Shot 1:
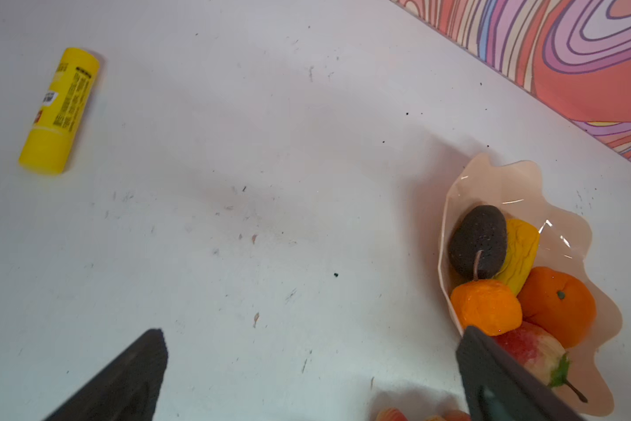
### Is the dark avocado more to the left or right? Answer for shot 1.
right

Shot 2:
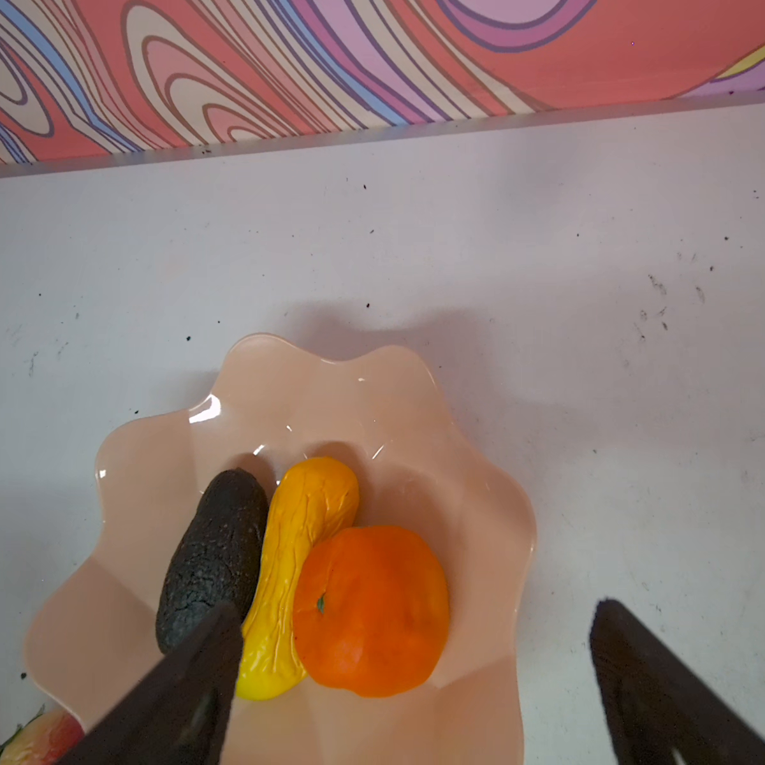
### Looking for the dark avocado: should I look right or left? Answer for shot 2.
left

